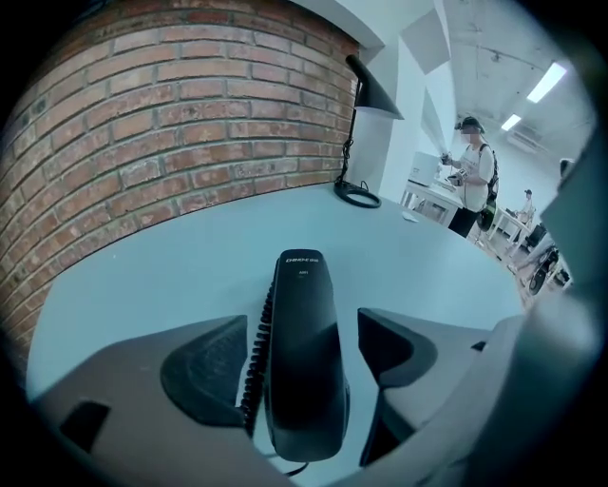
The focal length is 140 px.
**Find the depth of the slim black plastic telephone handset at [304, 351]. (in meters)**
The camera is 0.083 meters from the slim black plastic telephone handset at [304, 351].

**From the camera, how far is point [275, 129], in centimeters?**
36.6 centimeters or so.

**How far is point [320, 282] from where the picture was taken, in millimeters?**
Roughly 117 millimeters from the viewpoint.

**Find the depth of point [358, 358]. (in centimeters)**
The depth is 11.9 centimeters.

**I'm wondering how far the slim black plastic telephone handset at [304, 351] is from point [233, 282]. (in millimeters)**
Just about 143 millimeters.

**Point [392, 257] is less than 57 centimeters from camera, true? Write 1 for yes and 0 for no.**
1

